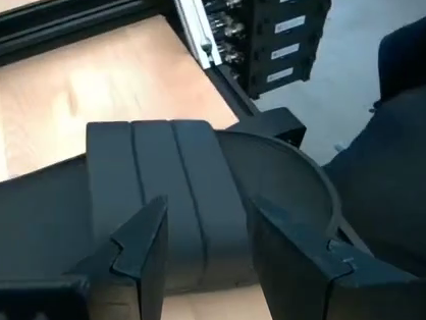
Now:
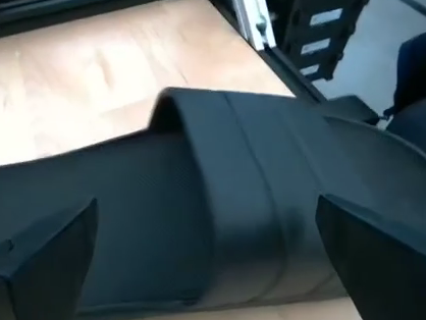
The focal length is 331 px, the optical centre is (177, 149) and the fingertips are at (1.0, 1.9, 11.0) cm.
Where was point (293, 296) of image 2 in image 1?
[185, 286]
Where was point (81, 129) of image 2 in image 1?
[45, 151]
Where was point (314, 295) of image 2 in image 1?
[202, 285]
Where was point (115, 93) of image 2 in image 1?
[77, 116]
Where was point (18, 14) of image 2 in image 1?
out of view
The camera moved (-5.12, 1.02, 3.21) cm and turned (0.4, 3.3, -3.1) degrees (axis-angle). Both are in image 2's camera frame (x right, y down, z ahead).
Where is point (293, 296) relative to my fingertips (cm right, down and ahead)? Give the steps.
Same point in image 1: (185, 286)
Lens distortion: small
Without the rotation = (185, 286) rotated by (-0.4, -3.3, 3.1) degrees = (158, 289)
Shift in x = 158 − 293 = -135 px
Pixels from centre = 158 − 177 = -19 px
Depth = (focal length × move right − pixels from centre × move ahead) / shift = (331 × (-5.12) − (-19) × 3.21) / (-135) = (-1694.72 − (-60.99)) / (-135) = -1633.73 / (-135) = 12.1 cm
Right of the camera = (x − centre x) × depth / focal length = (293 − 177) × 12.1 / 331 = 4.2 cm
Down from the camera = (y − centre y) × depth / focal length = (296 − 149) × 12.1 / 331 = 5.4 cm
Offset = (right, down, depth) − fingertips = (4.2, 5.4, 12.1) − (1.0, 1.9, 11.0) = (3.2, 3.5, 1.1) cm
Would the fingertips close on that exact spot? no
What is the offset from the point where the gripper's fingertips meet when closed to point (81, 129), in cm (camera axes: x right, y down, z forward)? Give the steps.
Same point in image 1: (45, 151)
Lens distortion: small
Without the rotation = (45, 151) rotated by (-0.4, -3.3, 3.1) degrees = (22, 146)
Shift in x = 22 − 81 = -59 px
Pixels from centre = 22 − 177 = -155 px
Depth = (focal length × move right − pixels from centre × move ahead) / shift = (331 × (-5.12) − (-155) × 3.21) / (-59) = (-1694.72 − (-497.55)) / (-59) = -1197.17 / (-59) = 20.3 cm
Right of the camera = (x − centre x) × depth / focal length = (81 − 177) × 20.3 / 331 = -5.9 cm
Down from the camera = (y − centre y) × depth / focal length = (129 − 149) × 20.3 / 331 = -1.2 cm
Offset = (right, down, depth) − fingertips = (-5.9, -1.2, 20.3) − (1.0, 1.9, 11.0) = (-6.9, -3.1, 9.3) cm
Would the fingertips close on that exact spot? no
